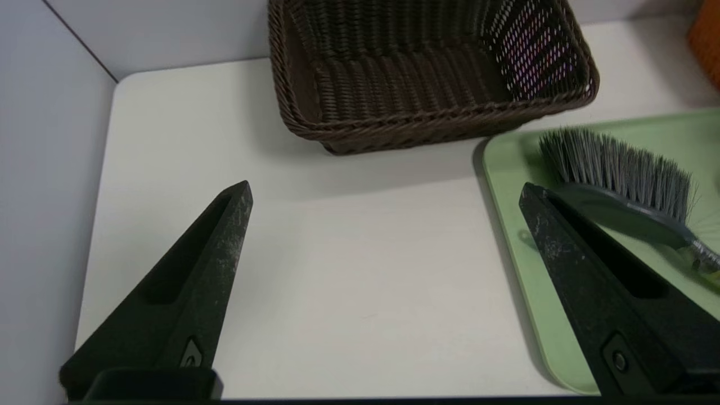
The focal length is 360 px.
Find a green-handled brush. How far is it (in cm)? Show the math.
Position in the image: (626, 186)
Opposite edges: (620, 231), (659, 156)
Apparent size = √((659 - 620)² + (231 - 156)²) = 85 px
True size ≈ 8.5 cm
Distance from the camera = focal length · true size / apparent size = 360 · 8.5 / 85 = 36.0 cm
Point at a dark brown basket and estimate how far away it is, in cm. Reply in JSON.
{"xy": [403, 73], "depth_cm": 45.1}
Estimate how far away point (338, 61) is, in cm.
45.6
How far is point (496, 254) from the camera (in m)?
0.370
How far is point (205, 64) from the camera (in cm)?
47.7
